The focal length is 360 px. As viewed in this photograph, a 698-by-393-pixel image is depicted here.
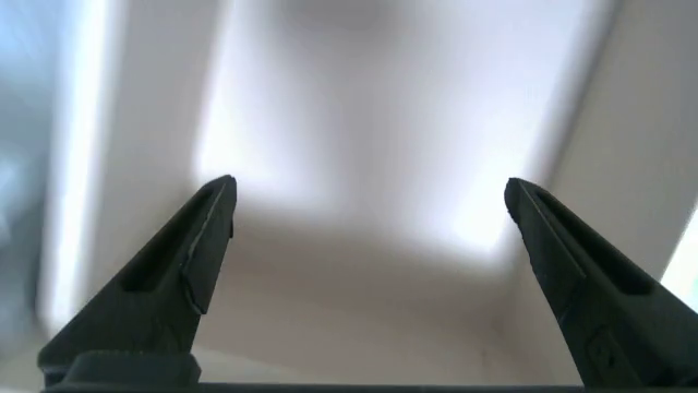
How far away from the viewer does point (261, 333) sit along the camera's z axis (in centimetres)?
27.4

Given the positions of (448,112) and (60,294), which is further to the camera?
(448,112)

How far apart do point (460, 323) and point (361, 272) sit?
0.354ft

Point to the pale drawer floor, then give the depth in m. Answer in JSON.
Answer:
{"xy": [360, 98], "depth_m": 0.325}

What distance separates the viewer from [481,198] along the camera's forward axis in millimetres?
345

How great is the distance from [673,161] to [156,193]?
0.338m

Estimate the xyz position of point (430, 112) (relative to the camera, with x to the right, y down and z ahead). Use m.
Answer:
(0.076, -0.074, 0.326)

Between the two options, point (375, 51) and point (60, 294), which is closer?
point (60, 294)

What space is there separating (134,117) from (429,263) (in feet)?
0.914

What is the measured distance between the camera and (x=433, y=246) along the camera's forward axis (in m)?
0.353

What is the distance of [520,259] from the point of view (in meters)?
0.334

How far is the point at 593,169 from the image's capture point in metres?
0.258

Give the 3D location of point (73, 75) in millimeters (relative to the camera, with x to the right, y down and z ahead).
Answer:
(-140, -60, 181)

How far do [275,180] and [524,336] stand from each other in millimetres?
263

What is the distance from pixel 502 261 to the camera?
1.151 feet

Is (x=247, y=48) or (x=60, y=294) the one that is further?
(x=247, y=48)

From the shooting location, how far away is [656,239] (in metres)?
0.202

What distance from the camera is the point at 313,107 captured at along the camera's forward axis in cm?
32.7
